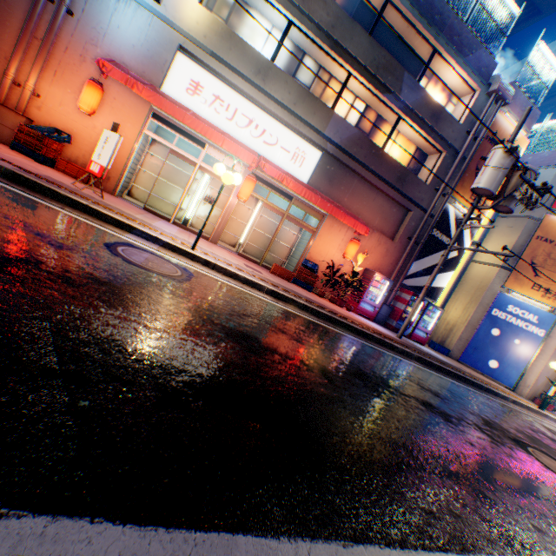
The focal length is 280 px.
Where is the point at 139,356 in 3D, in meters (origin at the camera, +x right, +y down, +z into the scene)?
(-1.00, 0.56, 2.00)

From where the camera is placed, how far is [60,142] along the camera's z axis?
27.3 ft

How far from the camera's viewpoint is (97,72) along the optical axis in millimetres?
8625

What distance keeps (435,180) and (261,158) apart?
8.43 meters

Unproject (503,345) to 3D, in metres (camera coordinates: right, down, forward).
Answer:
(11.89, 3.55, 14.66)

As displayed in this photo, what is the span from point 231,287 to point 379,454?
165 inches

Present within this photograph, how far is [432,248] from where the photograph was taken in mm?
13523

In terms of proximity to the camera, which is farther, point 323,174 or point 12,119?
point 323,174

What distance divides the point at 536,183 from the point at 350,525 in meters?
20.8

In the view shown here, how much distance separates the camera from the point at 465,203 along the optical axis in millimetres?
13438

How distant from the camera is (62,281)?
2.49m

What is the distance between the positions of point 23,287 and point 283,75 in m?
11.1

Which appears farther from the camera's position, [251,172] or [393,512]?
[251,172]

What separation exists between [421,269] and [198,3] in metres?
13.6

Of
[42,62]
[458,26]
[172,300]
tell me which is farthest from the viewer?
[458,26]

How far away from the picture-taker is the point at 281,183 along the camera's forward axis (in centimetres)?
1099

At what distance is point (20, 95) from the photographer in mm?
8258

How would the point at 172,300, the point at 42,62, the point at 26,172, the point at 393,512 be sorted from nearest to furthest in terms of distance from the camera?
the point at 393,512, the point at 172,300, the point at 26,172, the point at 42,62

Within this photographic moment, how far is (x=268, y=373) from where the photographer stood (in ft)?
9.09

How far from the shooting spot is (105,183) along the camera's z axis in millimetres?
9367

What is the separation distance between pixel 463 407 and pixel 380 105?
11754 mm

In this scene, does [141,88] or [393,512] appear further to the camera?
[141,88]

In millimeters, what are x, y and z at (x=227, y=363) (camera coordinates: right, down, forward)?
(-466, 784, 2547)
